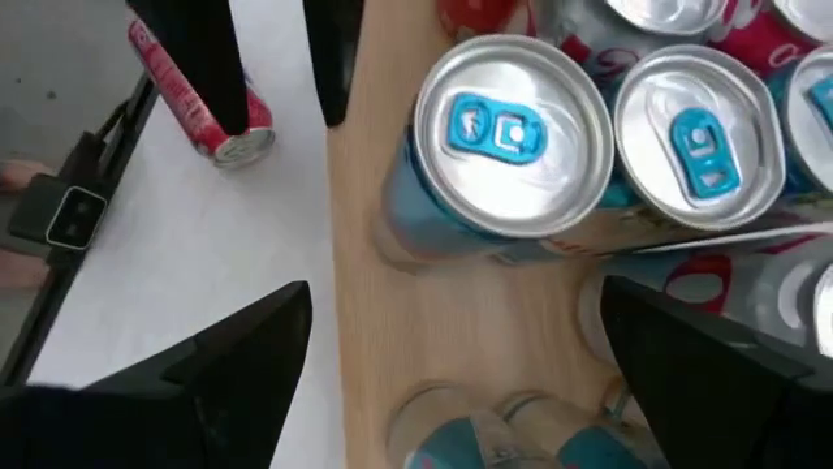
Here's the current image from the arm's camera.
The sideways and vertical offset from the gripper's axis to the silver-and-red can near x=771, y=31 is 11 centimetres right and 7 centimetres up.
The distance between the camera and the silver-and-red can near x=771, y=31 comes out to 14 centimetres.
